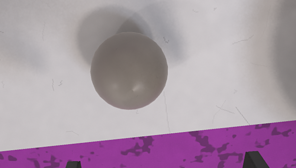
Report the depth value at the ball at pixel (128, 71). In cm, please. Around 12.9 cm.
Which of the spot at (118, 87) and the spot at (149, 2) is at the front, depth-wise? The spot at (118, 87).
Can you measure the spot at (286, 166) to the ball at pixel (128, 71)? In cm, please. Around 16.9 cm.
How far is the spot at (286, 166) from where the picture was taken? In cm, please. Around 23.0 cm.
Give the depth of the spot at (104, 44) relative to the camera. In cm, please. Around 13.8 cm.
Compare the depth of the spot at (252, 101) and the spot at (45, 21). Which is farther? The spot at (252, 101).
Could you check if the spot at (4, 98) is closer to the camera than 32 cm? Yes.
